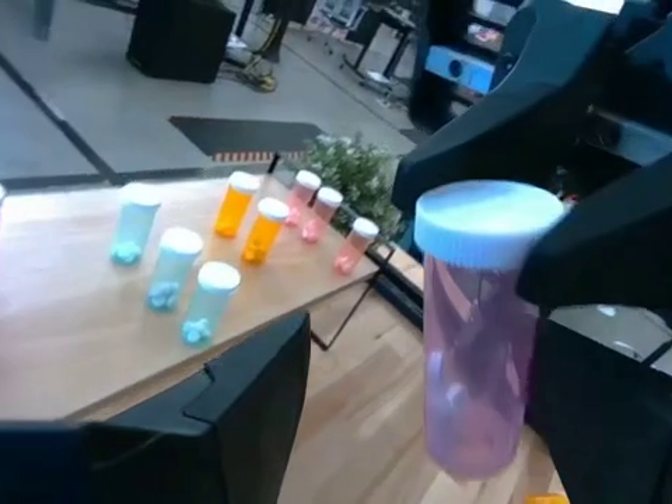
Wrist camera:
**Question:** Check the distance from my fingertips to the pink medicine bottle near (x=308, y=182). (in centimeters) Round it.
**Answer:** 41 centimetres away.

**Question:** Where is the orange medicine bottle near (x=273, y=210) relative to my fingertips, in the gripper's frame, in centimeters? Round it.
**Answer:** Go 11 centimetres to the left, 5 centimetres down and 30 centimetres forward.

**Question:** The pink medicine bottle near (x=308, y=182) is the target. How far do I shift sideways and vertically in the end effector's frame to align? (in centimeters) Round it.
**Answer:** The in-plane displacement from the gripper axis to the pink medicine bottle near (x=308, y=182) amounts to 9 centimetres to the left and 4 centimetres down.

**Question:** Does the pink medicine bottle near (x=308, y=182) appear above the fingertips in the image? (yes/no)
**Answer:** Yes.

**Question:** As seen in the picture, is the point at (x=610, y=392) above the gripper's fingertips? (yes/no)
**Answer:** No.

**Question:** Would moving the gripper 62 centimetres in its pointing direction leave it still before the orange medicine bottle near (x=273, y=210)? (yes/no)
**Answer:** no

